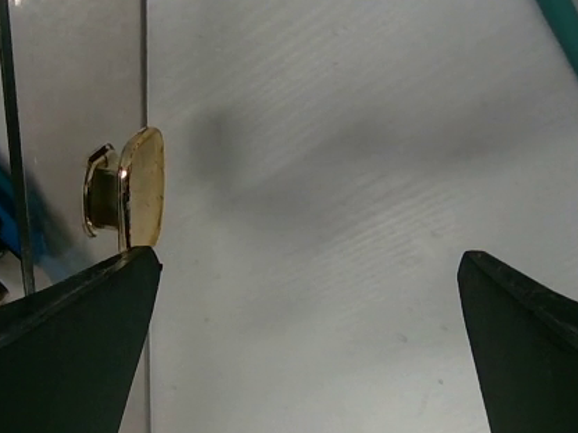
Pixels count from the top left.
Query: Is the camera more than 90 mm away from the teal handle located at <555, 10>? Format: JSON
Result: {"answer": true}
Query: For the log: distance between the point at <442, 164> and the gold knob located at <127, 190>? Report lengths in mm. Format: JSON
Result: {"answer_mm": 97}
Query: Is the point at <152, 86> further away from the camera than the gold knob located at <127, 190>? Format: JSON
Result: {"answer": true}
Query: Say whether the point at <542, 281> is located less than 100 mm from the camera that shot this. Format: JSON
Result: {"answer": false}
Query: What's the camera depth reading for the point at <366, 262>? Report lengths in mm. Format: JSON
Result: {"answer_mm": 194}
